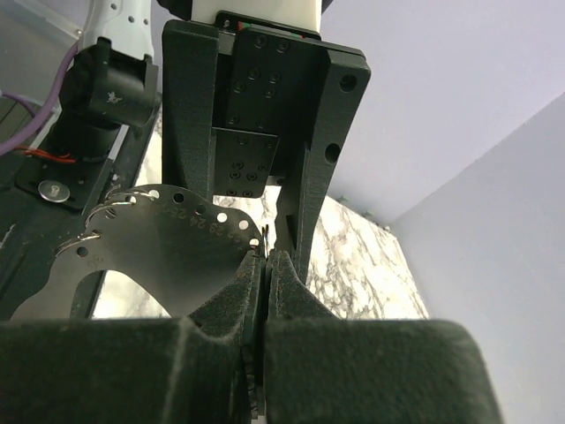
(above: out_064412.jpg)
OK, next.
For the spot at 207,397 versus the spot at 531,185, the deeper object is the spot at 531,185.
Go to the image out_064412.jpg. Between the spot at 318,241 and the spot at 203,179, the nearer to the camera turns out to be the spot at 203,179.
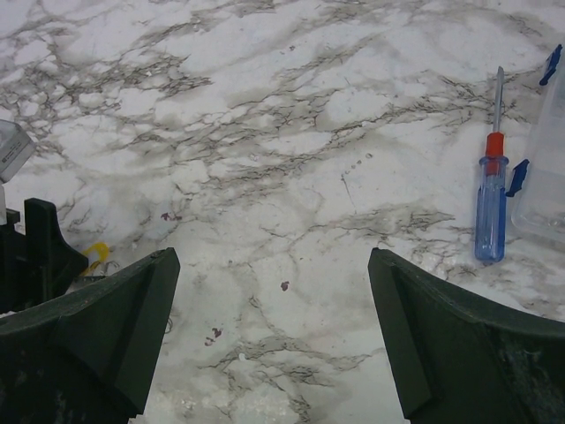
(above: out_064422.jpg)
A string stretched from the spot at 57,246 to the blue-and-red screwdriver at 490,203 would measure 38.7 cm.
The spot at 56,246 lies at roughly 30.6 cm from the camera.
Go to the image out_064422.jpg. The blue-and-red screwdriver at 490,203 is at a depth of 30.3 cm.
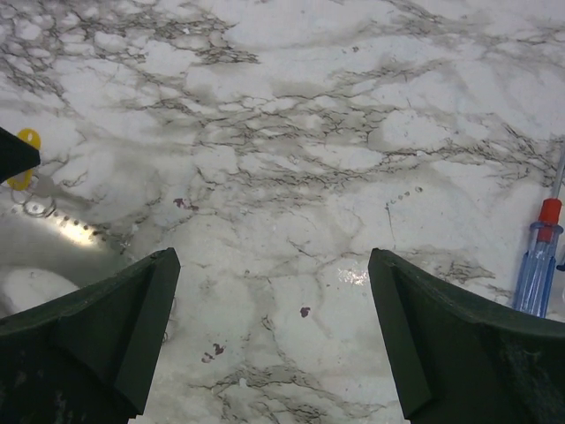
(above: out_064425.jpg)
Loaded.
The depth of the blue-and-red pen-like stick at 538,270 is 28.8 cm.
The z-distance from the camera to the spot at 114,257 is 30.9 cm.
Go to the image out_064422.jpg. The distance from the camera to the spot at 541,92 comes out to 33.6 cm.
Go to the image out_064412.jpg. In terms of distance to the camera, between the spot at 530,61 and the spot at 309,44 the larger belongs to the spot at 530,61.
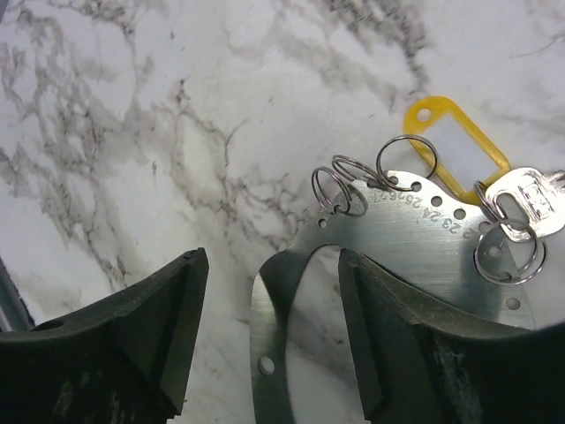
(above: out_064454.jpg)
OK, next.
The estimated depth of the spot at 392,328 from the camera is 7.9 cm.
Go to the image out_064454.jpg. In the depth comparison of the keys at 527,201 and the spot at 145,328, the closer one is the spot at 145,328.
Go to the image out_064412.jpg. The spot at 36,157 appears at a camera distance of 38.5 cm.
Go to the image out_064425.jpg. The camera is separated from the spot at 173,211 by 32.0 cm.
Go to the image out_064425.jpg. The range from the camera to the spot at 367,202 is 32.1 cm.
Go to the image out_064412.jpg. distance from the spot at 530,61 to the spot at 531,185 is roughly 26.3 cm
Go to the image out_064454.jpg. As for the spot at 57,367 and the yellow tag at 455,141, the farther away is the yellow tag at 455,141.
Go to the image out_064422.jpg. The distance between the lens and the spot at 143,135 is 41.1 cm.
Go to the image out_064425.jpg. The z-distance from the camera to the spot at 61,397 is 7.4 cm.
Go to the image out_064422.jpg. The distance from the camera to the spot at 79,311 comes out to 8.3 cm.
